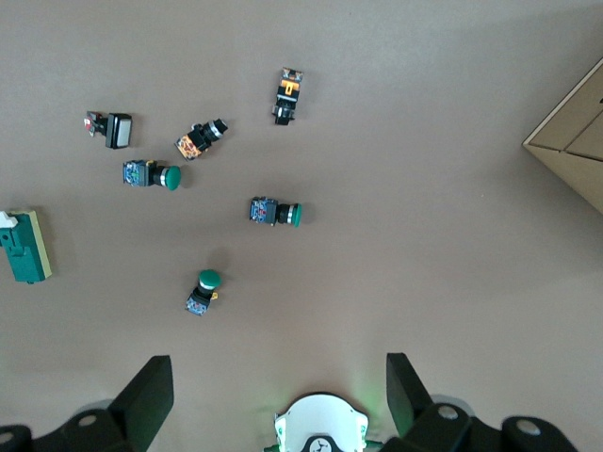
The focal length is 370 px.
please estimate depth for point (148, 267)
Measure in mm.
~631 mm.
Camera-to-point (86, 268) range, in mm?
~634 mm.
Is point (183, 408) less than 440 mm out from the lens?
No.
